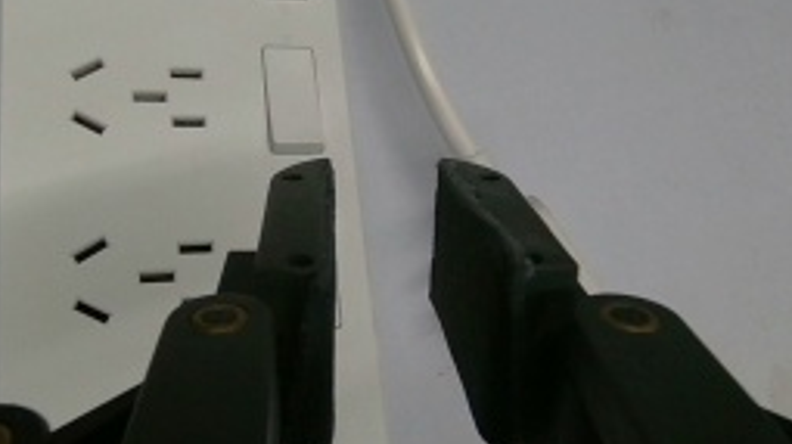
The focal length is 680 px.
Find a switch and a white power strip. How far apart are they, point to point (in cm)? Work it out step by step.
Switch: pixel (293, 94), depth ≈ 17.2 cm
White power strip: pixel (181, 135), depth ≈ 16.2 cm
Gap in the image plane ≈ 2.9 cm
Depth gap = 17.2 − 16.2 = 1.0 cm
Distance = √(gap in the image plane² + depth gap²) = √(2.9² + 1.0²) = 3.1 cm
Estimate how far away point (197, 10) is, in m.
0.171
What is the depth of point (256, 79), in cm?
17.1
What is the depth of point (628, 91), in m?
0.237
